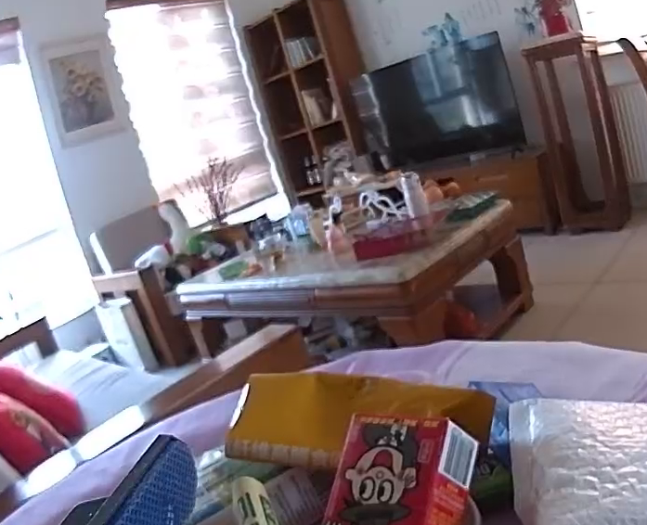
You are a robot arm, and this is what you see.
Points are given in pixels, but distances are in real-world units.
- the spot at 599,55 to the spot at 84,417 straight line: 3.2m
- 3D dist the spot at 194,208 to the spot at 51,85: 1.4m
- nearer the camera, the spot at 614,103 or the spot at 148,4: the spot at 614,103
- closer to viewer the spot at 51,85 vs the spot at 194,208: the spot at 51,85
